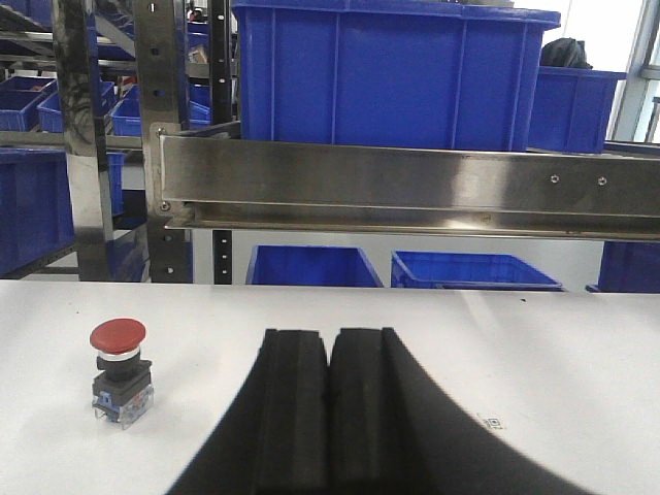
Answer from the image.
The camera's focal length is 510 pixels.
The white table at (535,351) and the steel rail at (413,191) sit about 0.210 m from each other.
From the lens, the spot at (249,46) is about 0.536 m away.
Measured from the camera, the red button at (120,368) is 0.378 m away.
